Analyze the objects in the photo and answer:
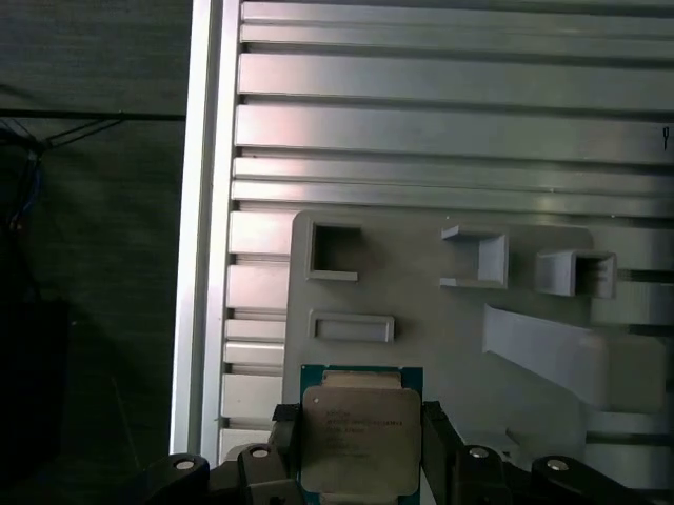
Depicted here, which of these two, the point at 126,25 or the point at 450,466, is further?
the point at 126,25

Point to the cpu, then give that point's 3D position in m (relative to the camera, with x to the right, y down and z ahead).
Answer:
[360, 440], at (0.009, 0.066, 0.149)

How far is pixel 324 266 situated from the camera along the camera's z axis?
30.0cm

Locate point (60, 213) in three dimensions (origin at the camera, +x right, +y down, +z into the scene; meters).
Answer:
(-0.778, -0.125, 1.174)

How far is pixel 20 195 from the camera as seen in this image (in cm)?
111.7

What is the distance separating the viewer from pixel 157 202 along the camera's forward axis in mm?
1170

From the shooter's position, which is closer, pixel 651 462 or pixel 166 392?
pixel 651 462

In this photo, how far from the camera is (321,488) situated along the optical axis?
148mm

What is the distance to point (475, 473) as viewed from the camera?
0.10m

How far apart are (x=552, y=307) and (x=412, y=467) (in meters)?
0.20

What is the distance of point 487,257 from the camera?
0.28m

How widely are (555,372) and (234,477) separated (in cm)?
16.5

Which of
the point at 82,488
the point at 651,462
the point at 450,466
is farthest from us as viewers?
the point at 82,488

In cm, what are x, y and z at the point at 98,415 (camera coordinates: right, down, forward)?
(-65.4, 43.8, 114.4)

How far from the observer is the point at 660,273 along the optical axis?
1.010 ft

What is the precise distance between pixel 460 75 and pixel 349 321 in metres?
0.20

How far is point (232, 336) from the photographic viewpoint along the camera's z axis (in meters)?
0.31

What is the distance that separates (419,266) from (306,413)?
6.82 inches
